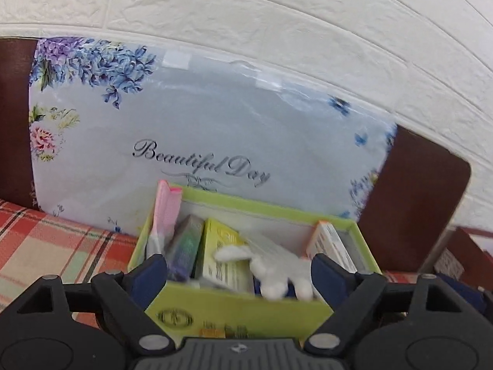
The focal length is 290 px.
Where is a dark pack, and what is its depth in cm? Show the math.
Position in the image: (186, 247)
Endpoints: (169, 245), (197, 252)
Span in pixels = √((197 − 169)² + (252 − 245)²) = 29 px
Physical span ≈ 3.0 cm
Distance = focal length × physical span ÷ span in pixels = 290 × 3.0 ÷ 29 = 30.0 cm
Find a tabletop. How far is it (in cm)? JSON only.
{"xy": [9, 247], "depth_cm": 29.0}
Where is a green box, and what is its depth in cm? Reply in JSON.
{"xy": [242, 307], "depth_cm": 24.7}
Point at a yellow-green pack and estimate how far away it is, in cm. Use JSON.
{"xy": [215, 238], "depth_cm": 35.1}
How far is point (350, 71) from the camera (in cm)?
33.2
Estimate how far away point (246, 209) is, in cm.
38.2
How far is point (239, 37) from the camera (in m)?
0.31
